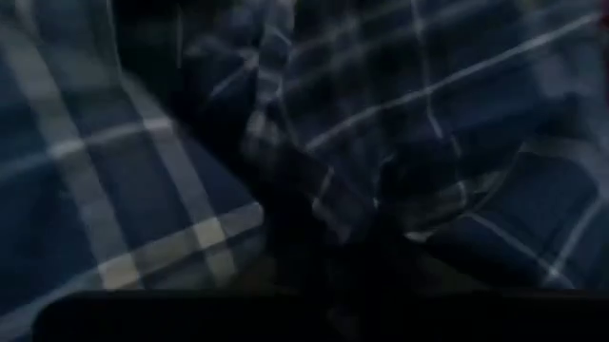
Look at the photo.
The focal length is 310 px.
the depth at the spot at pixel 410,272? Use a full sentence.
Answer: The spot at pixel 410,272 is at a depth of 65 mm.
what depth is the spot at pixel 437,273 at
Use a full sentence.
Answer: The distance from the camera to the spot at pixel 437,273 is 64 mm.
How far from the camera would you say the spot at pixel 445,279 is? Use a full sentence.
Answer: The camera sees the spot at pixel 445,279 at a depth of 61 mm.
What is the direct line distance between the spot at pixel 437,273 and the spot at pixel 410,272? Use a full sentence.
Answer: A straight line from the spot at pixel 437,273 to the spot at pixel 410,272 would be 5 mm long.
